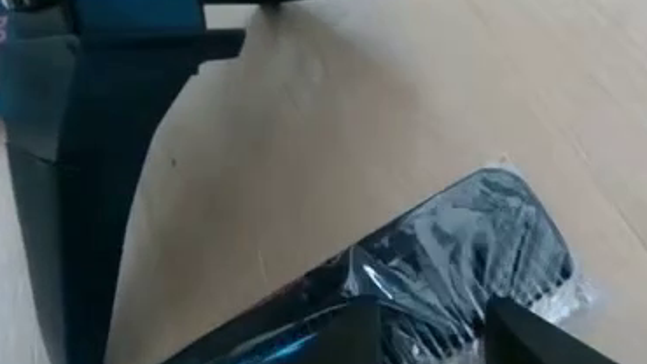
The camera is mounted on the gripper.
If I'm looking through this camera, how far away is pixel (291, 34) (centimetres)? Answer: Approximately 14.2 cm
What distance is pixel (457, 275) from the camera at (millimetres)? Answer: Approximately 97 mm
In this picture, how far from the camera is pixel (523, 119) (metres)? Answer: Approximately 0.119 m
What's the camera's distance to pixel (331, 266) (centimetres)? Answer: Approximately 10.3 cm
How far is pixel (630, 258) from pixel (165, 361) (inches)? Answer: Approximately 3.5 in
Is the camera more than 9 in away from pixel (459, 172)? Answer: Nope
